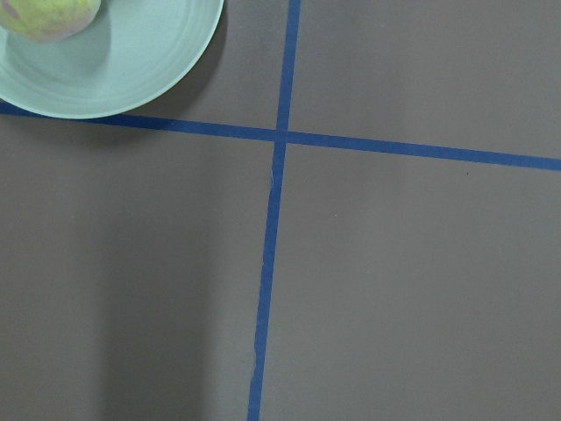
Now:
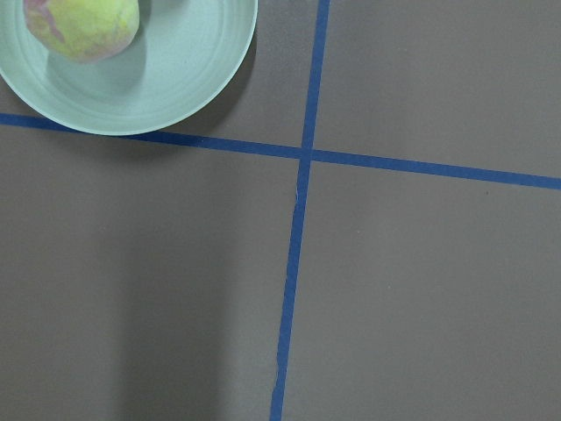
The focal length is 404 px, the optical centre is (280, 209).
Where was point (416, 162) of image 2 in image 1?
[395, 143]
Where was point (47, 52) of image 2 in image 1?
[6, 33]
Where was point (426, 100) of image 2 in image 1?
[404, 78]
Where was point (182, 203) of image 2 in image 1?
[153, 190]
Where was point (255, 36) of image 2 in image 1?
[225, 13]
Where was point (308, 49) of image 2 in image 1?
[281, 26]
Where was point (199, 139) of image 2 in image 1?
[169, 123]
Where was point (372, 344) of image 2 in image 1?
[352, 329]
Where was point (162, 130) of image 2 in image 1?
[130, 113]
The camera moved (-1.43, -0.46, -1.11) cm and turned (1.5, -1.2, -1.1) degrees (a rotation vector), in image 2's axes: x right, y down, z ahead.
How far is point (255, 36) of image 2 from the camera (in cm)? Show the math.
In image 1: (225, 13)
Lens distortion: small
Without the rotation = (225, 13) rotated by (-1.5, 1.2, 1.1) degrees = (238, 25)
Parallax in x = 238 − 255 = -17 px
Pixels from centre = 238 − 280 = -42 px
Depth = (focal length × move right − pixels from centre × move ahead) ÷ parallax = (404 × (-1.43) − (-42) × (-1.11)) ÷ (-17) = (-577.72 − 46.62) ÷ (-17) = -624.34 ÷ (-17) = 36.7 cm
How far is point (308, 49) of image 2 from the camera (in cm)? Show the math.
In image 1: (281, 26)
Lens distortion: small
Without the rotation = (281, 26) rotated by (-1.5, 1.2, 1.1) degrees = (293, 39)
Parallax in x = 293 − 308 = -15 px
Pixels from centre = 293 − 280 = 13 px
Depth = (focal length × move right − pixels from centre × move ahead) ÷ parallax = (404 × (-1.43) − 13 × (-1.11)) ÷ (-15) = (-577.72 − (-14.43)) ÷ (-15) = -563.29 ÷ (-15) = 37.6 cm
